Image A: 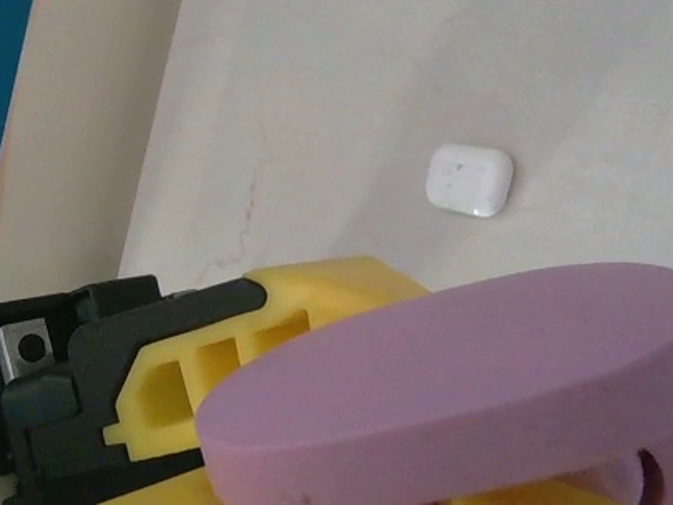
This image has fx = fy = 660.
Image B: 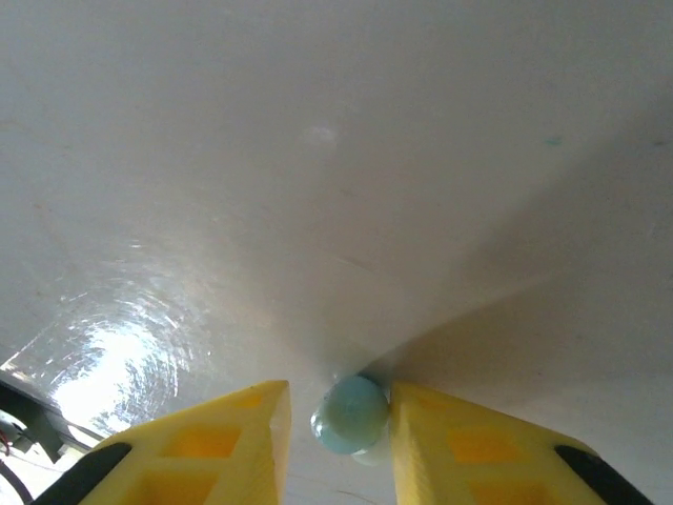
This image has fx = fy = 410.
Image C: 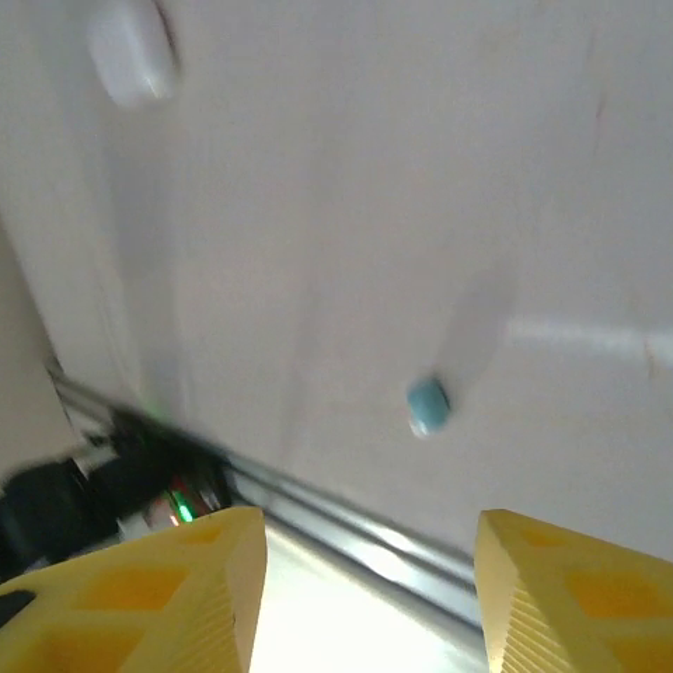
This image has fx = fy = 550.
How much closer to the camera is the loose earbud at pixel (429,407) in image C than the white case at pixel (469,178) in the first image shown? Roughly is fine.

187 mm

